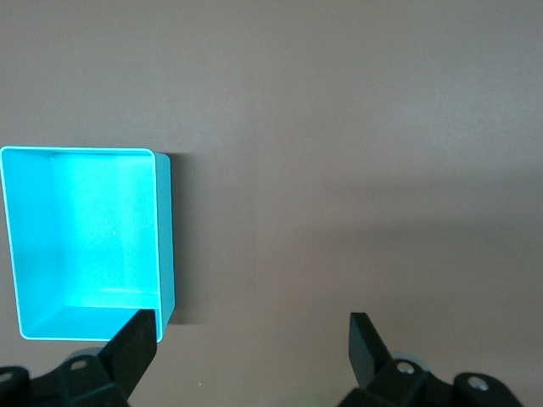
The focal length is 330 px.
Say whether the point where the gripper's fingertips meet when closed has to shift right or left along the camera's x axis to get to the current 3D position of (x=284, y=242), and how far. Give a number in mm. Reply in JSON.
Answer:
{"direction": "right", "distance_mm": 30}

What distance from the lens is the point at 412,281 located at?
0.628 meters

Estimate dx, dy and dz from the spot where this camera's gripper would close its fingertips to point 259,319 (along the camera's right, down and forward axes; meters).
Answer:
(-0.019, 0.158, 0.481)

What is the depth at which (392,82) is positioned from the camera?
0.567 metres

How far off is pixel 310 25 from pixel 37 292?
26.32 inches

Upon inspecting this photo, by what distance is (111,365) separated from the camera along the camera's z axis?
0.372 feet

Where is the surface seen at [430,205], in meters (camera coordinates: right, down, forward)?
(0.288, -0.003, 0.602)

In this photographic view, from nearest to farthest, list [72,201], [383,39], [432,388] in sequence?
[432,388]
[383,39]
[72,201]

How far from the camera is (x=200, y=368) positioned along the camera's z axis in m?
0.666

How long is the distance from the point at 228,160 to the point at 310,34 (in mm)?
258

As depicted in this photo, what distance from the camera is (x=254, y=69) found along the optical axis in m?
0.567

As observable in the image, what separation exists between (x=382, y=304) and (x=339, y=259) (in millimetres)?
125

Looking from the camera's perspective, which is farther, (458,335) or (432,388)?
(458,335)

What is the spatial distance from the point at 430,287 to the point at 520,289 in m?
0.173

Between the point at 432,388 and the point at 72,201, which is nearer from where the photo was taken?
the point at 432,388

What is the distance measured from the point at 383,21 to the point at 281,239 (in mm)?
417

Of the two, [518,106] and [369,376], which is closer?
[369,376]

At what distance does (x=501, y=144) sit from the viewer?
1.909 feet

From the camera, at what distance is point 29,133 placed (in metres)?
0.590

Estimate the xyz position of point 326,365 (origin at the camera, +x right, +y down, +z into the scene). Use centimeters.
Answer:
(10.5, 31.9, 66.0)

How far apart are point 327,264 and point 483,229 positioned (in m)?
0.296

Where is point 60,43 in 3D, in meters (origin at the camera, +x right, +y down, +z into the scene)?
(-0.369, -0.283, 0.563)

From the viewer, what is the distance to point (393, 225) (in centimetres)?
61.0

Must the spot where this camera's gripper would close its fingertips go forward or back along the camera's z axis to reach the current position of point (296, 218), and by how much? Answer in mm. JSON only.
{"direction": "forward", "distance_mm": 446}

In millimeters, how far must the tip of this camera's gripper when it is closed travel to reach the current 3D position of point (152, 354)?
48

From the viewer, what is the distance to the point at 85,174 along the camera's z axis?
60.5 centimetres

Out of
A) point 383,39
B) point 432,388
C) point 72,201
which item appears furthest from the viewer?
point 72,201
